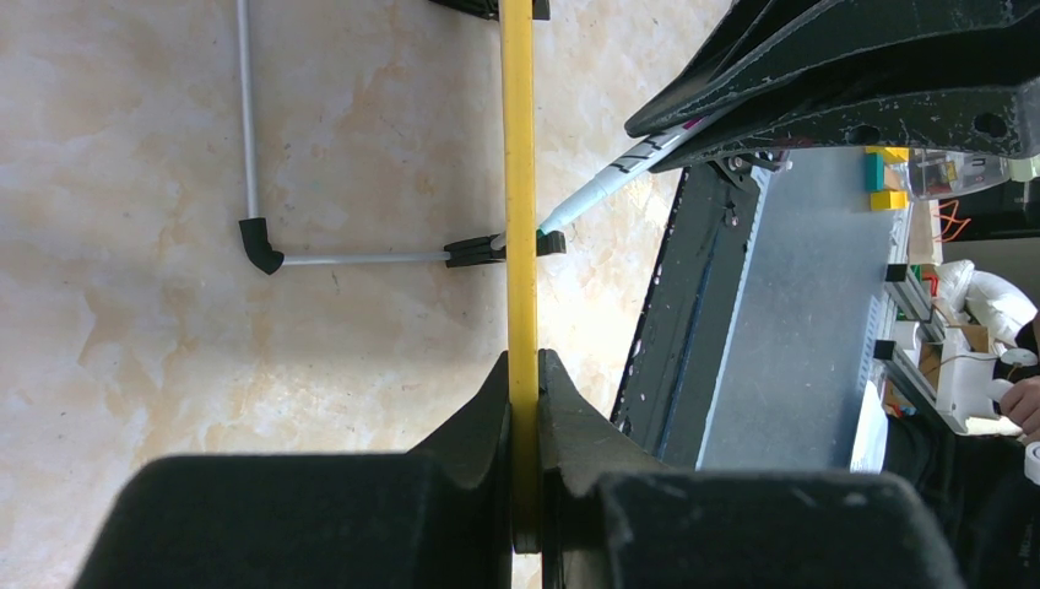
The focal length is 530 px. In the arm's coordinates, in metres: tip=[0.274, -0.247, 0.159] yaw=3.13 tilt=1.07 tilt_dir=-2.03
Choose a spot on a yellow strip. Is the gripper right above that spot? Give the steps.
Yellow strip: pixel (518, 264)
Going straight down, the gripper lands at: (345, 342)
Offset right in the image ≈ -0.030 m (measured parallel to the ground, though from here the point appears right of the landing spot)
Offset up in the image ≈ 0.024 m
Image right, in the arm's axes = (cos(yaw), sin(yaw)) = (cos(3.13), sin(3.13)) = (-1.000, 0.012)
Image up, in the arm's axes = (-sin(yaw), cos(yaw)) = (-0.012, -1.000)
Move = offset right × image right + offset up × image up = -0.030 × (-1.000, 0.012) + 0.024 × (-0.012, -1.000) = (0.030, -0.024) m
Goal = tip + move = (0.274, -0.247) + (0.030, -0.024) = (0.304, -0.271) m
Length of the move = √(0.030² + (-0.024)²) = 0.038 m
Lined up (within 0.02 m)? 0.038 ≥ 0.02, so no
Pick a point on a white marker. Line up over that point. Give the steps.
White marker: pixel (651, 150)
Going straight down, the gripper lands at: (345, 342)
Offset right in the image ≈ 0.066 m
Offset up in the image ≈ 0.076 m
Image right, in the arm's axes = (cos(yaw), sin(yaw)) = (cos(3.13), sin(3.13)) = (-1.000, 0.012)
Image up, in the arm's axes = (-sin(yaw), cos(yaw)) = (-0.012, -1.000)
Move = offset right × image right + offset up × image up = 0.066 × (-1.000, 0.012) + 0.076 × (-0.012, -1.000) = (-0.067, -0.075) m
Goal = tip + move = (0.274, -0.247) + (-0.067, -0.075) = (0.207, -0.322) m
Length of the move = √((-0.067)² + (-0.075)²) = 0.101 m
Lined up to begin with (within 0.02 m)? 0.101 ≥ 0.02, so no
